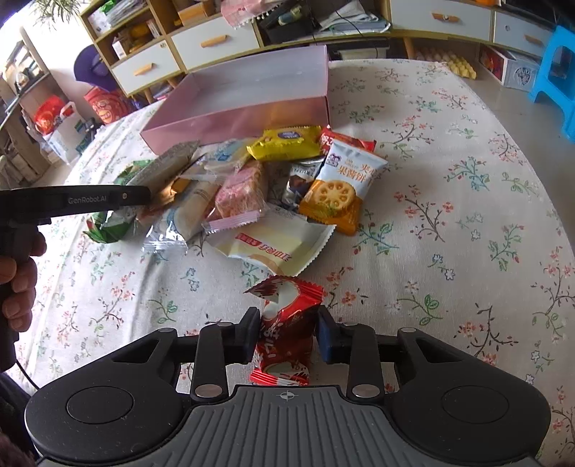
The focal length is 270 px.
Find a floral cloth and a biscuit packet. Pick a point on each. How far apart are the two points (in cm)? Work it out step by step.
Floral cloth: pixel (460, 250), depth ≈ 17.4 cm
Biscuit packet: pixel (334, 198), depth ≈ 20.3 cm
Gap across the image ≈ 10.3 cm
Depth gap = 20.3 - 17.4 = 2.9 cm
Total distance = √(gap across the image² + depth gap²) = √(10.3² + 2.9²) = 10.7 cm
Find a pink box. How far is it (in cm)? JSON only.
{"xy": [240, 98], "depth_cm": 37.0}
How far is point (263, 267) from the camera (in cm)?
19.1
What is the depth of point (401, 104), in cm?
28.3
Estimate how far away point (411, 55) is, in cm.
85.3
